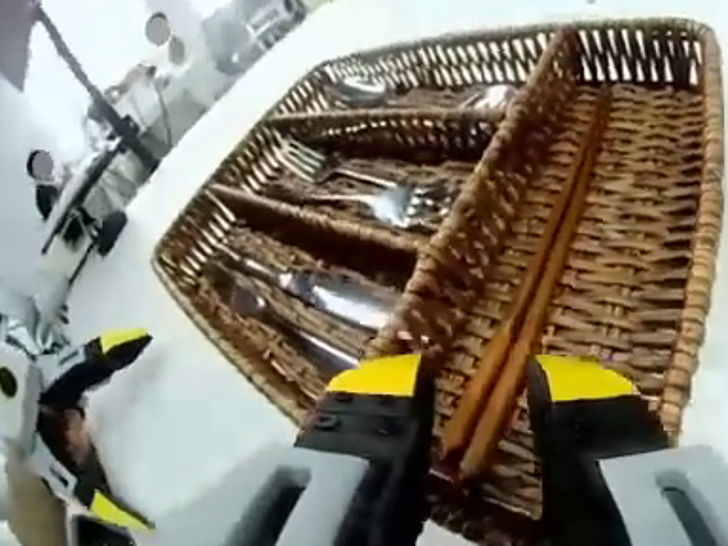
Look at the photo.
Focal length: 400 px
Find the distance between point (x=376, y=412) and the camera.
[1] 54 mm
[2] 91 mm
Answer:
[2] 91 mm
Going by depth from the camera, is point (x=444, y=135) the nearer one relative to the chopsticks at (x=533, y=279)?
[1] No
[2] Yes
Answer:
[1] No
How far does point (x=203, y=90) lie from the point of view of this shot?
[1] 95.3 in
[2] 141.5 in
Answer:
[1] 95.3 in
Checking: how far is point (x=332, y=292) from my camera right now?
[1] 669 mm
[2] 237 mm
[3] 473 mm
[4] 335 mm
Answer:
[2] 237 mm
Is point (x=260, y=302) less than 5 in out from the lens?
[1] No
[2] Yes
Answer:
[1] No
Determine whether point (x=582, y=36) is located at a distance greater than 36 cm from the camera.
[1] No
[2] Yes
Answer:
[1] No
